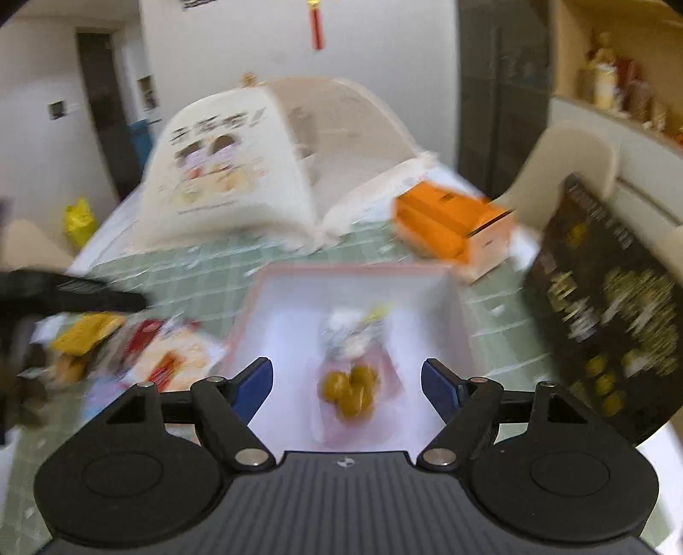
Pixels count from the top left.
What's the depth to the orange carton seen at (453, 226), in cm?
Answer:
35.2 centimeters
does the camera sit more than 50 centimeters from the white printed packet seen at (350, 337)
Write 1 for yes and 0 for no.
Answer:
0
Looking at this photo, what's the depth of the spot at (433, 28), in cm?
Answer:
134.5 centimeters
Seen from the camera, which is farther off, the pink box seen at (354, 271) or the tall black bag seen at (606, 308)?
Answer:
The pink box
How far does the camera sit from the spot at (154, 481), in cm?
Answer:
4.3 centimeters
